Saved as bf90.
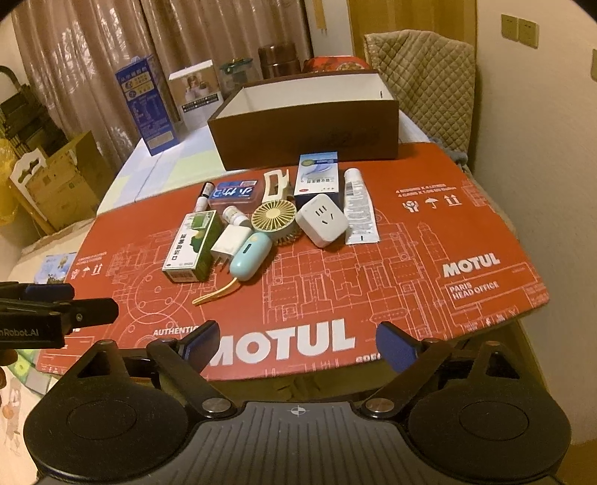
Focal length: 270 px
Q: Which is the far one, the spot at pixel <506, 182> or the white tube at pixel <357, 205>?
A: The spot at pixel <506, 182>.
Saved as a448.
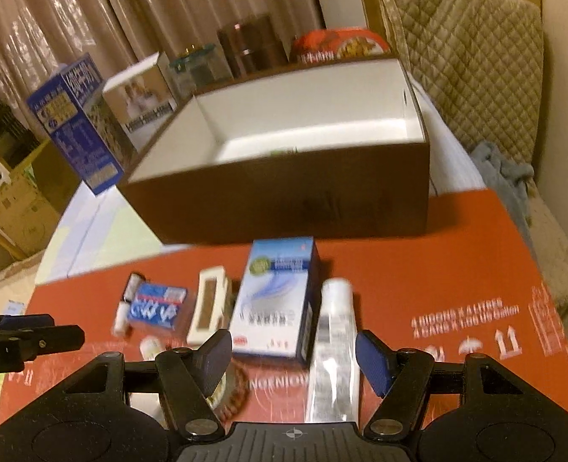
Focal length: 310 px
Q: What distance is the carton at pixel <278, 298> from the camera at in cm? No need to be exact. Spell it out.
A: Twenty-seven centimetres.
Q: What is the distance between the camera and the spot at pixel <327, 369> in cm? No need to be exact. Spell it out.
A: Twenty-four centimetres.
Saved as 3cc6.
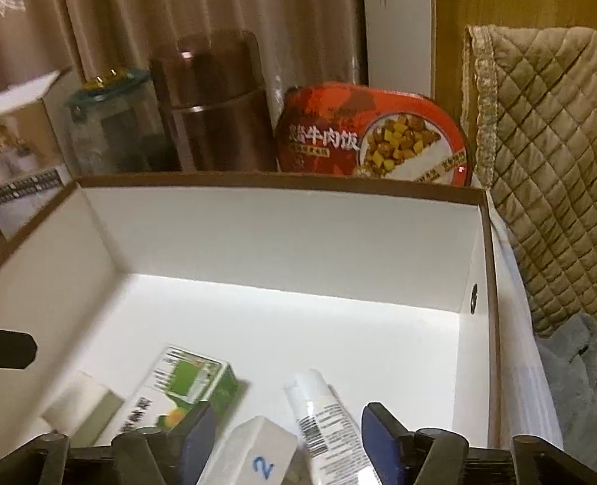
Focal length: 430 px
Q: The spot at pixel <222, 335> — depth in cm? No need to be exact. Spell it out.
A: Thirty-five centimetres.
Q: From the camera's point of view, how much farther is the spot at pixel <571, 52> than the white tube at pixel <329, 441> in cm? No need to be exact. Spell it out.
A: Fifteen centimetres.
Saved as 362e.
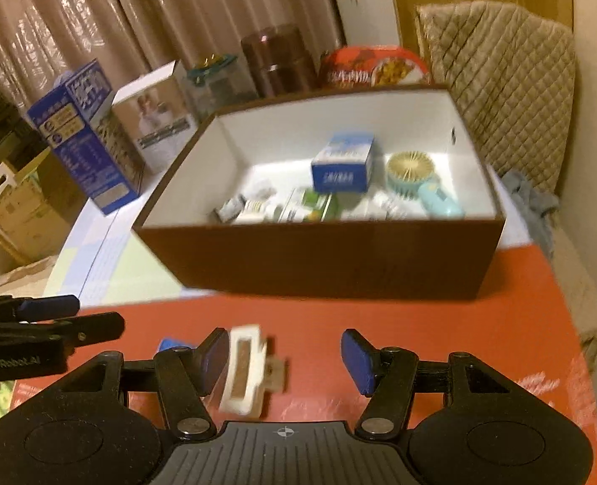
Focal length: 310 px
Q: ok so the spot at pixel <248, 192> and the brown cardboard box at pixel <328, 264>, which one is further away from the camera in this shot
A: The spot at pixel <248, 192>.
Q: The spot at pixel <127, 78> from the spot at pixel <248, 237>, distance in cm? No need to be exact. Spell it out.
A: One hundred fifty-two centimetres.
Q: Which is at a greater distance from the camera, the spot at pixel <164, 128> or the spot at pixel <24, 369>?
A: The spot at pixel <164, 128>.
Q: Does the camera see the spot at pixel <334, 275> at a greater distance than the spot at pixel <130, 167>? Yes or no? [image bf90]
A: No.
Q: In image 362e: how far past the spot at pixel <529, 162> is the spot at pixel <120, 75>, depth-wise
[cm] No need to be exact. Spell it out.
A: Sixty-one centimetres.
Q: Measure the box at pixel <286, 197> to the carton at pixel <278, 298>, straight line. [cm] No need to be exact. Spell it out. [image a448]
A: Ten centimetres.
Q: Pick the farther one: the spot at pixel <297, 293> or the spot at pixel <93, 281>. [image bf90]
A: The spot at pixel <93, 281>.
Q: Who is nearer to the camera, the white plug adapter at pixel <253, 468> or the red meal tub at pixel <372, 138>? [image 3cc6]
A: The white plug adapter.
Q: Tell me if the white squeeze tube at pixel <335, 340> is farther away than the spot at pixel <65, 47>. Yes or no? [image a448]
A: No.
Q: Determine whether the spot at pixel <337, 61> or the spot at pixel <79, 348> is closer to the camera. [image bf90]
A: The spot at pixel <79, 348>.
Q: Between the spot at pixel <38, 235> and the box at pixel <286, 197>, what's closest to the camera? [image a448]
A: The box at pixel <286, 197>.
